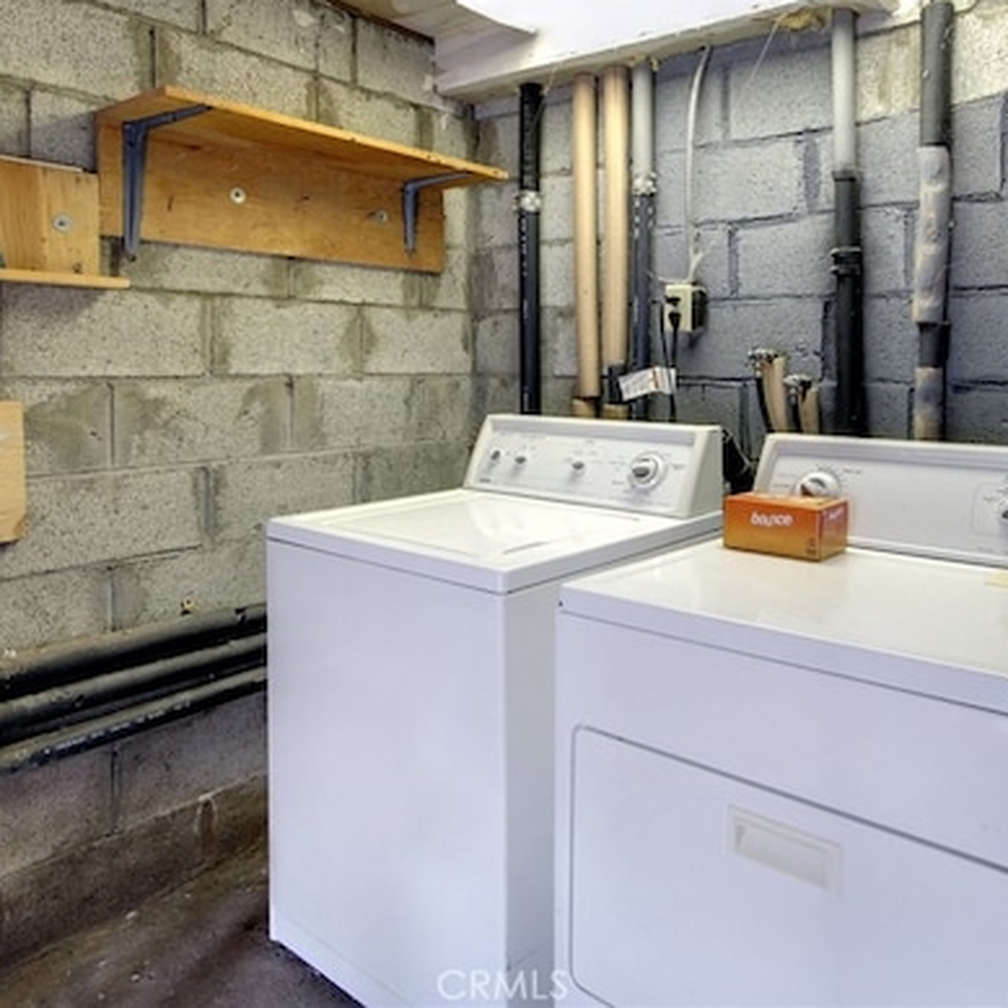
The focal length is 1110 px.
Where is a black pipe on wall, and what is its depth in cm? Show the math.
Pixel: (529, 247)
Endpoints: (529, 84), (529, 413)
Apparent span = 413 − 84 = 329 px
Real span ≈ 68.2 cm
Depth = focal length × real span / apparent span = 1110 × 68.2 / 329 = 230.1 cm
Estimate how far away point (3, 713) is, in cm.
165.9
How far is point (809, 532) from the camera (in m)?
1.544
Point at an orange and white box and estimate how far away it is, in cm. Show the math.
Pixel: (789, 524)
Endpoints: (726, 522), (848, 529)
Apparent span = √((848 − 726)² + (529 − 522)²) = 122 px
Real span ≈ 17.3 cm
Depth = focal length × real span / apparent span = 1110 × 17.3 / 122 = 157.4 cm
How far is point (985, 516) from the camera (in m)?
1.540
